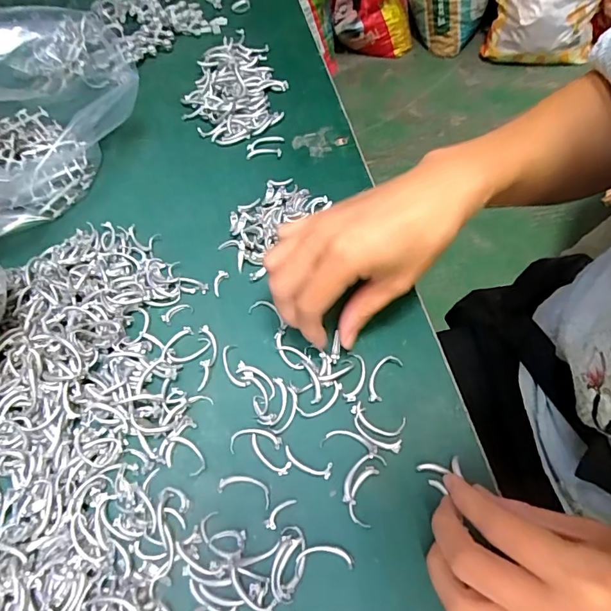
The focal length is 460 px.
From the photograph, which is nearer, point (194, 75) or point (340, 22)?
point (194, 75)

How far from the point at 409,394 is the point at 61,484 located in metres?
0.21

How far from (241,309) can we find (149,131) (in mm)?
221

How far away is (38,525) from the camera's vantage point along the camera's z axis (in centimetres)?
25.9

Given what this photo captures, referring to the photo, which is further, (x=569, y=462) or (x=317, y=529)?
(x=569, y=462)

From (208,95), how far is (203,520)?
0.36m

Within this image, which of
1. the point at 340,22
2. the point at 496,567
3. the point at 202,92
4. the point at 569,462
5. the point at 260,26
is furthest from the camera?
the point at 340,22

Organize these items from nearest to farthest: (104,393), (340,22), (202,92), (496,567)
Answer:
(496,567), (104,393), (202,92), (340,22)

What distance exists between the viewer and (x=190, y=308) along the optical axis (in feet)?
1.07

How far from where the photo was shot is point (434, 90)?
155.3cm

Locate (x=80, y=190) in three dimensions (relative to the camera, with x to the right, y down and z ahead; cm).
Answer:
(-18.9, -9.6, 38.7)

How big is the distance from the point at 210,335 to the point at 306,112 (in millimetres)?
227

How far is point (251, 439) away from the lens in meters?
0.28

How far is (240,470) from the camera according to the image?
0.27 meters

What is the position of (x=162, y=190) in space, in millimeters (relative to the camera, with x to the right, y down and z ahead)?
(-121, -97, 389)

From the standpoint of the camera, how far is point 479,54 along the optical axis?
165.5 centimetres

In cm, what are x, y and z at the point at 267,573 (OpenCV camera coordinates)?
(-2.0, 14.1, 24.2)

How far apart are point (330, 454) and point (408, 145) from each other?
1396mm

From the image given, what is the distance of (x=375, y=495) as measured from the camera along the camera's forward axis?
0.26m

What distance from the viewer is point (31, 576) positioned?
24.4 centimetres

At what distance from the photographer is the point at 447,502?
241mm

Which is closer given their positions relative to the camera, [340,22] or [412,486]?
[412,486]

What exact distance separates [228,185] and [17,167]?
0.566 ft
